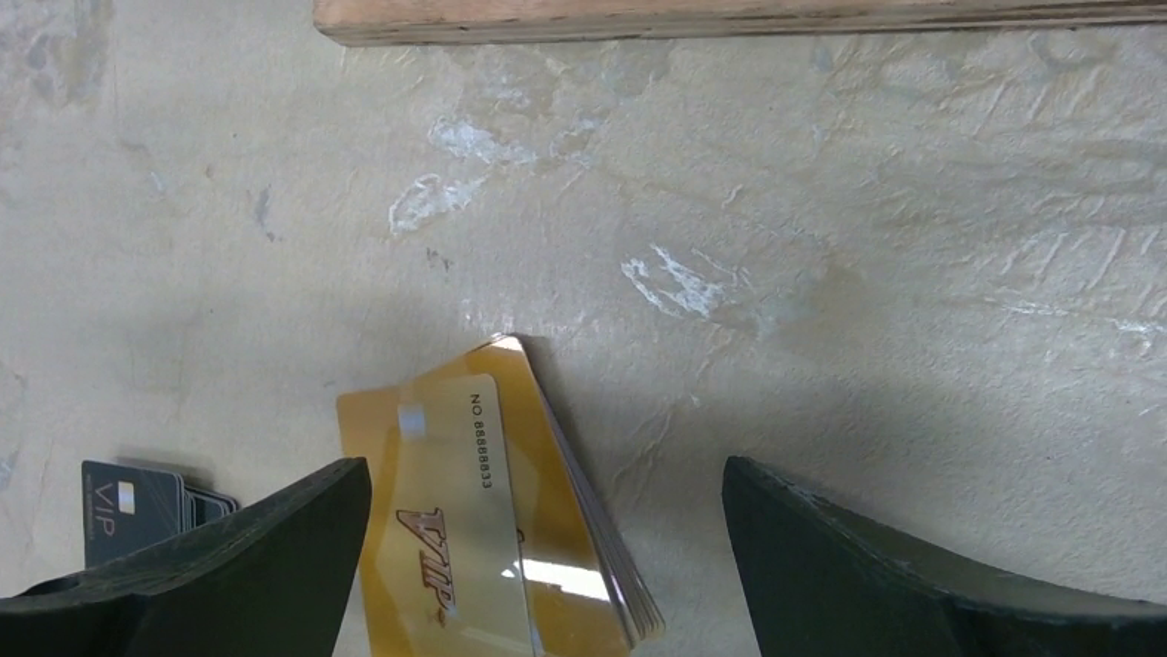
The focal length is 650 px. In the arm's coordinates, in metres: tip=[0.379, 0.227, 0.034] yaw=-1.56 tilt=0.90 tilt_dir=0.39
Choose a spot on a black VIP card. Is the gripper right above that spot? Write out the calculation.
Black VIP card: at (135, 497)
Where the gripper would land: (567, 470)
Offset right in the image ≈ -0.166 m
Offset up in the image ≈ -0.021 m
Image right, in the arm's axes = (cos(yaw), sin(yaw)) = (cos(-1.56), sin(-1.56)) = (0.011, -1.000)
Image up, in the arm's axes = (-sin(yaw), cos(yaw)) = (1.000, 0.011)
Move = offset right · image right + offset up · image up = -0.166 · (0.011, -1.000) + (-0.021) · (1.000, 0.011) = (-0.023, 0.166) m
Goal = tip + move = (0.379, 0.227) + (-0.023, 0.166) = (0.356, 0.393) m
Length of the move = √((-0.023)² + 0.166²) = 0.168 m
Lined up (within 0.02 m)? 0.168 ≥ 0.02, so no
